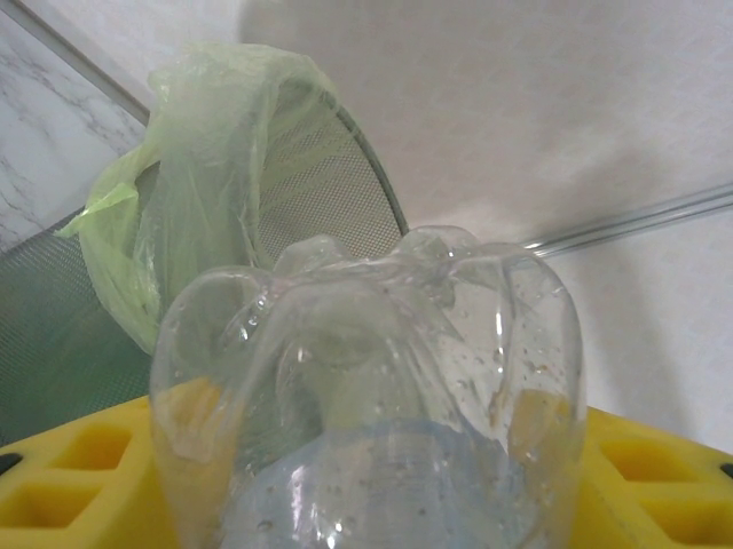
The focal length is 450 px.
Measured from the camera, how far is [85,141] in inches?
18.00

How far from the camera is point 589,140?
647mm

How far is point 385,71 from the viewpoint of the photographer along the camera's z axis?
0.532 meters

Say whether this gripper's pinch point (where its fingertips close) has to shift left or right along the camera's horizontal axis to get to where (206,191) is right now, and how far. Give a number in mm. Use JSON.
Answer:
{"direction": "left", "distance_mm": 64}

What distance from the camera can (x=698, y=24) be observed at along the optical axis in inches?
19.24

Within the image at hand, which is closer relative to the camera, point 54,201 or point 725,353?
point 54,201

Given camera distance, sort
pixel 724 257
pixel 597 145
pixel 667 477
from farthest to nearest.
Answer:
pixel 724 257 > pixel 597 145 > pixel 667 477

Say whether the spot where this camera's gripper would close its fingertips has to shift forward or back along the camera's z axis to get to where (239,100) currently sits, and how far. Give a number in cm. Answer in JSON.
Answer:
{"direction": "forward", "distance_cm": 9.5}

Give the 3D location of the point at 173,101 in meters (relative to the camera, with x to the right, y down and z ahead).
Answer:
(-0.084, -0.075, 0.195)

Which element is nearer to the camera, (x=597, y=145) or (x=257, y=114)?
(x=257, y=114)

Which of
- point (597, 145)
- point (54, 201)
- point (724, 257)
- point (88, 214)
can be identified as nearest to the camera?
point (88, 214)

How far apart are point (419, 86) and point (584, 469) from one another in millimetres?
556

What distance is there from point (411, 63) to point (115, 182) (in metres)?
0.392

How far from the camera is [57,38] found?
1.508ft

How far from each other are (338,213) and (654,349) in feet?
2.080

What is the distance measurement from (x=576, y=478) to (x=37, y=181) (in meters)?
0.482

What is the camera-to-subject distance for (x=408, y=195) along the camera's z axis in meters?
0.747

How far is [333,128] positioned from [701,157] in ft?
2.148

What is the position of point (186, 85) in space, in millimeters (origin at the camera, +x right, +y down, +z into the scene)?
(-80, -84, 198)

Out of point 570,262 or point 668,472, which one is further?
point 570,262

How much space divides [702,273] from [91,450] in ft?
3.040

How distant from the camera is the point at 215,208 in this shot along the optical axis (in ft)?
0.584

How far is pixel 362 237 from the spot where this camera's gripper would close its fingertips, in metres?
0.332

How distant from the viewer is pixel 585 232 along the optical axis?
2.825ft

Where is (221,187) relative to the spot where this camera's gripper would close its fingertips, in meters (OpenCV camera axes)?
(-0.058, -0.064, 0.082)

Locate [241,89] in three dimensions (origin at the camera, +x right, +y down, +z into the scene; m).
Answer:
(-0.054, -0.079, 0.193)

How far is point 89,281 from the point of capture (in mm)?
242
